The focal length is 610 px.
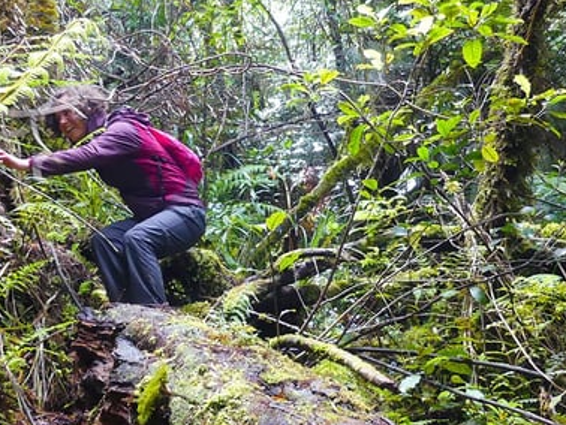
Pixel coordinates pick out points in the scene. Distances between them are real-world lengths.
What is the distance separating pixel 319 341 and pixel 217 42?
4866 millimetres

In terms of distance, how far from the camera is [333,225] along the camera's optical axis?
602cm

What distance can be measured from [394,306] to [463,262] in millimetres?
581

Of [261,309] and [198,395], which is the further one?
[261,309]

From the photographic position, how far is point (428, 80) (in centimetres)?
775

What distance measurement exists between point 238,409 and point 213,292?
3.26 m

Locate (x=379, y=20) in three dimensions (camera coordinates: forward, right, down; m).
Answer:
(3.15, 0.48, -0.97)

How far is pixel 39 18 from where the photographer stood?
17.2 ft

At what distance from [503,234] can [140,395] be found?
2691mm

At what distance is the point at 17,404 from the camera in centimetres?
247

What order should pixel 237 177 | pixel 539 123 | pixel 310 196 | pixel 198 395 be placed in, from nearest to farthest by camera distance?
pixel 198 395
pixel 539 123
pixel 310 196
pixel 237 177

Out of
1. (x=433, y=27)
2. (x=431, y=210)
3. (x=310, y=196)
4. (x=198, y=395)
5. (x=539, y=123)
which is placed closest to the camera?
(x=198, y=395)

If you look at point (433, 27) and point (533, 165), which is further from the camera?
point (533, 165)

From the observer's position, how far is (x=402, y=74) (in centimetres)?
818

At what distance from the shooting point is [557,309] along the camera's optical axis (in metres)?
3.32

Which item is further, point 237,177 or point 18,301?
point 237,177

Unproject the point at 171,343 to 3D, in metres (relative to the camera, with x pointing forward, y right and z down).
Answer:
(2.87, -0.53, 0.62)

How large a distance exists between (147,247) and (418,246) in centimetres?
191

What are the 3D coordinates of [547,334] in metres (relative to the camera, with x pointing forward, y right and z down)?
(3.67, 1.50, 0.70)

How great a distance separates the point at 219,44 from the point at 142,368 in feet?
17.6

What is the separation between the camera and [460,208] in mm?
4032

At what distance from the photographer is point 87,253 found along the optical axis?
4.80 meters

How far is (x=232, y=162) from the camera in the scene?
8.75 m
